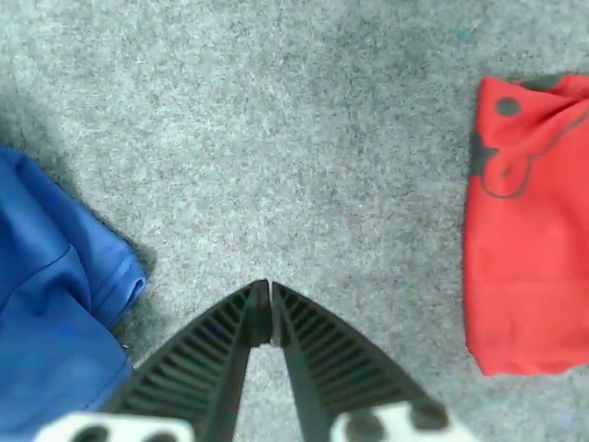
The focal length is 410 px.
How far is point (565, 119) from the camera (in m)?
0.197
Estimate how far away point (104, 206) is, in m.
0.223
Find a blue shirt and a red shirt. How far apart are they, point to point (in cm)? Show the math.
Blue shirt: pixel (47, 323), depth ≈ 19.7 cm
Red shirt: pixel (524, 250), depth ≈ 21.1 cm
Offset in the image plane ≈ 23.5 cm
Depth offset = 21.1 - 19.7 = 1.4 cm
Straight-line distance = sqrt(offset in the image plane^2 + depth offset^2) = sqrt(23.5^2 + 1.4^2) = 23.5 cm
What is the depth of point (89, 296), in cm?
22.3
